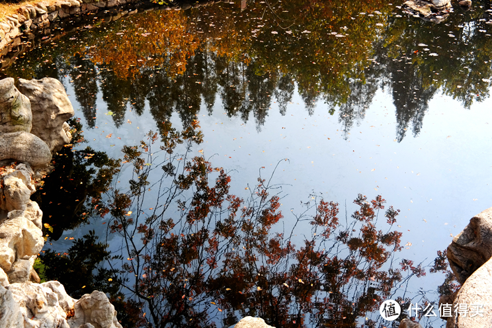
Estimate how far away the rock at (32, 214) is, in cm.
476.2
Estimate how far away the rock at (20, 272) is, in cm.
384.5
